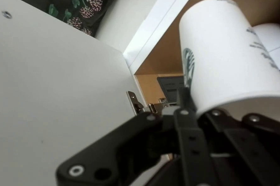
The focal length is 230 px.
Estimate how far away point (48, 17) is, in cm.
28.8
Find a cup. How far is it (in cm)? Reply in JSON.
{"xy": [231, 57], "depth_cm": 14.0}
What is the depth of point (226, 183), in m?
0.082
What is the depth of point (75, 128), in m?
0.218
